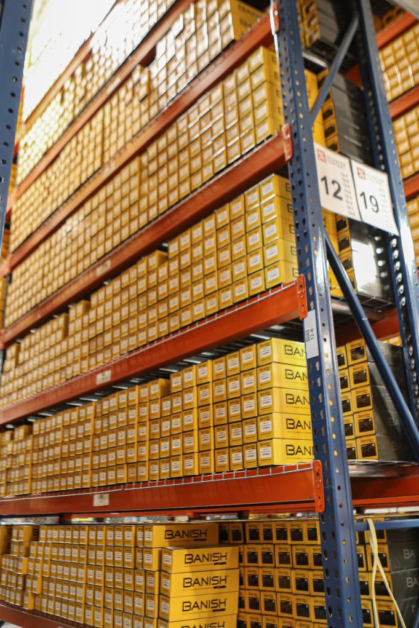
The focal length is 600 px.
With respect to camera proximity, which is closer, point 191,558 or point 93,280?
point 191,558

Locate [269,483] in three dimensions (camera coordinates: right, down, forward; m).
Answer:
(0.23, 0.66, 2.40)

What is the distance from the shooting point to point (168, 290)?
3407 mm

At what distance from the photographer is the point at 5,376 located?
18.6ft

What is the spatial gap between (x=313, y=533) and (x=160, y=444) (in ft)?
2.91

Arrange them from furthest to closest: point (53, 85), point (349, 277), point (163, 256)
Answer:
point (53, 85), point (163, 256), point (349, 277)

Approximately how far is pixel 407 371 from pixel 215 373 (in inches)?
34.6

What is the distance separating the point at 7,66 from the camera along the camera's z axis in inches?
63.0

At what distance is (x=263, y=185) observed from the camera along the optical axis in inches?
111

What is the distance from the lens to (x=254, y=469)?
2.57 m

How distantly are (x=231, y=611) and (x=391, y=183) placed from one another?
221cm

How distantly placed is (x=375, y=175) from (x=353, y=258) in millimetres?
453

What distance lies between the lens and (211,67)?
338 centimetres

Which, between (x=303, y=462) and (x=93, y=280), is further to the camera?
(x=93, y=280)

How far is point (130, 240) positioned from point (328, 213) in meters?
1.43

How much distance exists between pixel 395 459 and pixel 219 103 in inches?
78.9

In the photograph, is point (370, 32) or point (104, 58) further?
point (104, 58)

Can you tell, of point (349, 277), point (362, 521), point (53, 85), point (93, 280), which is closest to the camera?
point (362, 521)

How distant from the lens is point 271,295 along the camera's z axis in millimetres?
2567

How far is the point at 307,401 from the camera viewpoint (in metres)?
2.64

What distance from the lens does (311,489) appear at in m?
2.18

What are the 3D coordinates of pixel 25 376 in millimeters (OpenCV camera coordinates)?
(-1564, 524, 5183)

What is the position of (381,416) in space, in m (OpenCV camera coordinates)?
(0.74, 0.44, 2.62)
